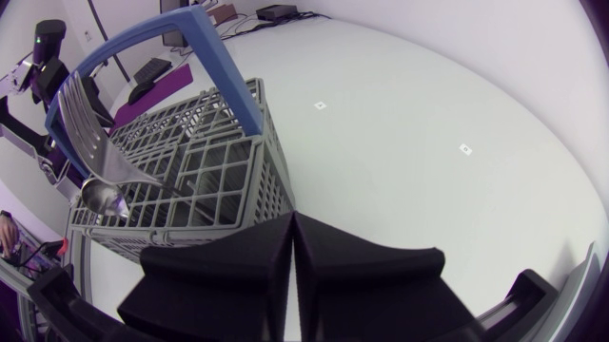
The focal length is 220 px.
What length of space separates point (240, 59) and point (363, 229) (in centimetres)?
56.9

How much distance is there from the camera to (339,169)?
255mm

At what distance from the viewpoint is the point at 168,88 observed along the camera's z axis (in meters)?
0.572

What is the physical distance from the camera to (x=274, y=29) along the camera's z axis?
2.404 feet

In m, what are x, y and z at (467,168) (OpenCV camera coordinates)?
(0.219, 0.011, 0.211)

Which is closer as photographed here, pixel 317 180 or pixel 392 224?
pixel 392 224

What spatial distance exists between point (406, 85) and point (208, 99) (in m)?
0.333

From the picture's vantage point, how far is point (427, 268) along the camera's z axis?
3.6 cm

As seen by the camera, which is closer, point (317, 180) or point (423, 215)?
point (423, 215)

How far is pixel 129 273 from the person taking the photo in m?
0.204

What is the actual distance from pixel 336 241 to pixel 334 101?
0.313 m

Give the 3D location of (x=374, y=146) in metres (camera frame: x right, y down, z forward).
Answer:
(0.102, -0.017, 0.267)

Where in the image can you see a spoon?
(105, 198)

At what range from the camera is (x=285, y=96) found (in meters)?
0.382

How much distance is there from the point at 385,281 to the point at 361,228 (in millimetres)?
177

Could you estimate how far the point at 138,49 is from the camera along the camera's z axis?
184.3 centimetres

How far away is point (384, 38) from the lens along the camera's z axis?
50.3 cm

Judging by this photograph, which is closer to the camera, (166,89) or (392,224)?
(392,224)
